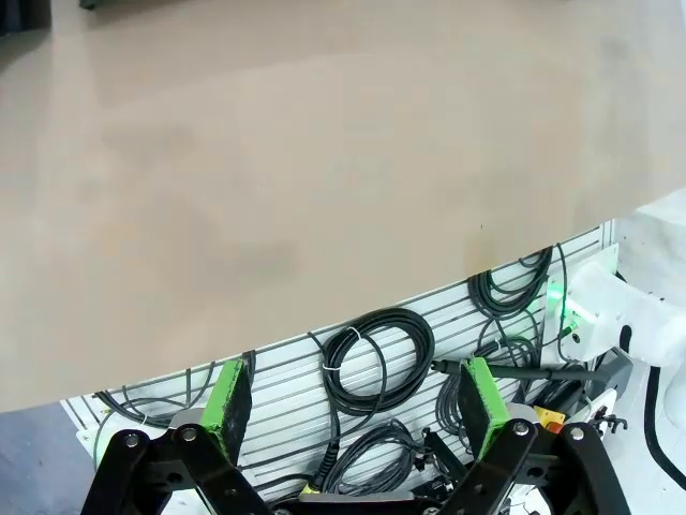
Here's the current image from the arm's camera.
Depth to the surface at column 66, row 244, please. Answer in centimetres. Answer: approximately 26.3 centimetres
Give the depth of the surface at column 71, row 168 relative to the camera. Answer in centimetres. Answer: approximately 24.7 centimetres
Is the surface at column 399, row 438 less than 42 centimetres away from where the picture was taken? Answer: no
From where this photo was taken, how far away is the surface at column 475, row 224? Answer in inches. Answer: approximately 14.8 inches
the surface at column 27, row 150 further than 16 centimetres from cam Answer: yes
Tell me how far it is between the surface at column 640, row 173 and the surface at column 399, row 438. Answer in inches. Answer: approximately 23.1 inches
